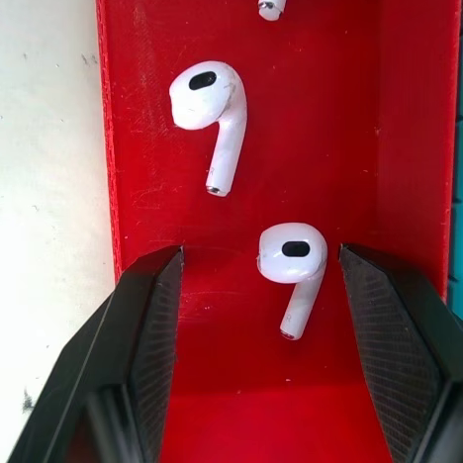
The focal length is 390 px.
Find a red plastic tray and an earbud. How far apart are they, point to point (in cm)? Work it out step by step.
Red plastic tray: pixel (349, 79), depth ~ 10.6 cm
Earbud: pixel (208, 91), depth ~ 9.3 cm
Gap in the image plane ~ 3.8 cm
Depth gap = 10.6 - 9.3 = 1.3 cm
Total distance = sqrt(gap in the image plane**2 + depth gap**2) = sqrt(3.8**2 + 1.3**2) = 4.0 cm
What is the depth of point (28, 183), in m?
0.107
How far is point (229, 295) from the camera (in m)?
0.112
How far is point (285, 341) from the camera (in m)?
0.114
